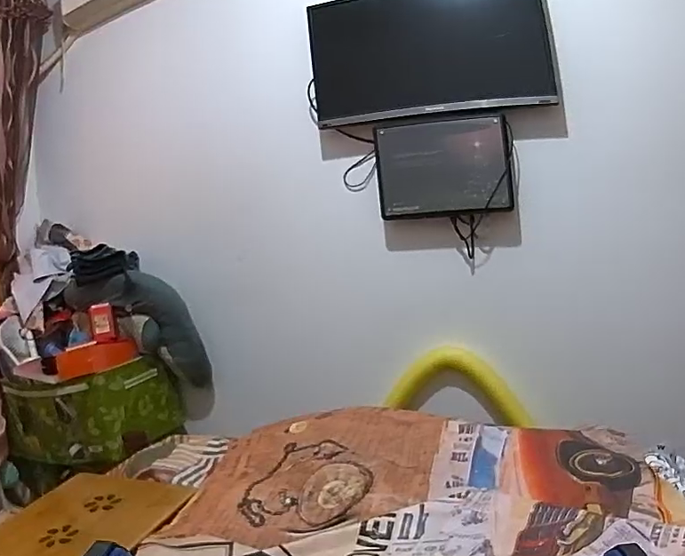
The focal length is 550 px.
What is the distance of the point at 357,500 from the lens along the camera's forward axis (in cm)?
77.8

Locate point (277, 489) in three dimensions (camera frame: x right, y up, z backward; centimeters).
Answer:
(-11.1, -35.0, -86.6)

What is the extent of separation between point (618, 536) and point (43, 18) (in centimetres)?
276.1

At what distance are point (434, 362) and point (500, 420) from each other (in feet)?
0.936

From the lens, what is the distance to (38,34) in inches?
82.12

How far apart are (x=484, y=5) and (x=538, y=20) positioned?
168mm

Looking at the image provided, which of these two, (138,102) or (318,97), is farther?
(138,102)

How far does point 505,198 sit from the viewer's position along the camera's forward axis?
5.048 ft

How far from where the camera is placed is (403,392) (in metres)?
1.719

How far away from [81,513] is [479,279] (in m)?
1.280

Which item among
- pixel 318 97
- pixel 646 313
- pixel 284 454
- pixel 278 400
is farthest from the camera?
pixel 278 400

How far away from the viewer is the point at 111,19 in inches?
79.91

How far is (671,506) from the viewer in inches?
25.28

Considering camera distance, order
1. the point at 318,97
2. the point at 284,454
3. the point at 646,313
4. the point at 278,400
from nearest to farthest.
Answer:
the point at 284,454 < the point at 646,313 < the point at 318,97 < the point at 278,400

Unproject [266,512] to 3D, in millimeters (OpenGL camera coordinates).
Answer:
(-124, -365, -805)

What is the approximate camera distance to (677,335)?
1.475 meters

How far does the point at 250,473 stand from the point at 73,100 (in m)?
1.937

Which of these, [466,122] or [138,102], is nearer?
[466,122]

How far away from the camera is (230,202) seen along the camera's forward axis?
1906 mm

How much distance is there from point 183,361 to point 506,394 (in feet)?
3.648

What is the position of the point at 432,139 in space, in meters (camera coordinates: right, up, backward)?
(0.260, 0.422, -1.594)

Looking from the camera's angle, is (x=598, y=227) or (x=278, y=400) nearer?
(x=598, y=227)

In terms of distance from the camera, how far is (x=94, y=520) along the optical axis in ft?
2.836
